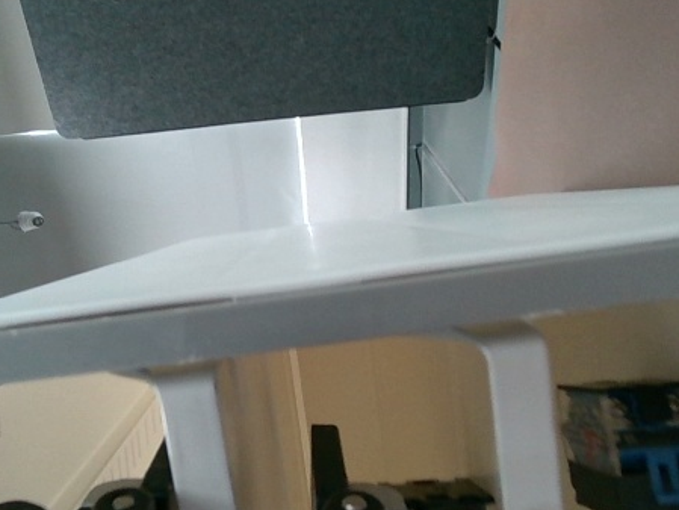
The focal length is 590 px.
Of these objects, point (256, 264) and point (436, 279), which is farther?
point (256, 264)

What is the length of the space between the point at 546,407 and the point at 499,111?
0.484 m

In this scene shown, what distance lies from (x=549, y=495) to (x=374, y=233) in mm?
127

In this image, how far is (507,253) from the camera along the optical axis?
0.114 m

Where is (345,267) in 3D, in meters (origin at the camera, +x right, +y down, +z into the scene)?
(0.001, 0.003, 0.125)

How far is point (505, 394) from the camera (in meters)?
0.122

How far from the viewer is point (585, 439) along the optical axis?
0.622ft

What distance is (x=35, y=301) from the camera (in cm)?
12.7

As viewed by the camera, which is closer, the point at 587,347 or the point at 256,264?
the point at 256,264

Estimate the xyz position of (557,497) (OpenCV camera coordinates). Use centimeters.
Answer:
(4.5, 5.0, 12.4)

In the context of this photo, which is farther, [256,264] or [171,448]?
[256,264]

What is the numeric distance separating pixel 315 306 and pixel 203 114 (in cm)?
262.5

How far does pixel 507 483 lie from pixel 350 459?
0.234 meters

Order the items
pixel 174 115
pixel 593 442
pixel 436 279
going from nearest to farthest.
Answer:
pixel 436 279 → pixel 593 442 → pixel 174 115

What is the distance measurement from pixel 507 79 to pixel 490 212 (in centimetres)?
29.8

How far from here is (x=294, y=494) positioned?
199 millimetres

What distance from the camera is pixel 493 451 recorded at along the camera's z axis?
133 millimetres

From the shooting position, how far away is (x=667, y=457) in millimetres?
175

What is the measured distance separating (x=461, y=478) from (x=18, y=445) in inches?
5.20

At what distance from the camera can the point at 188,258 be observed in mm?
233

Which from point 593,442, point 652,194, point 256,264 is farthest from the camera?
point 652,194

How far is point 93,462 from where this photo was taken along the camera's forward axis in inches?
7.49

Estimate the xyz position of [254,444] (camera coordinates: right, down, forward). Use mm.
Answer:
(-22, 48, 148)
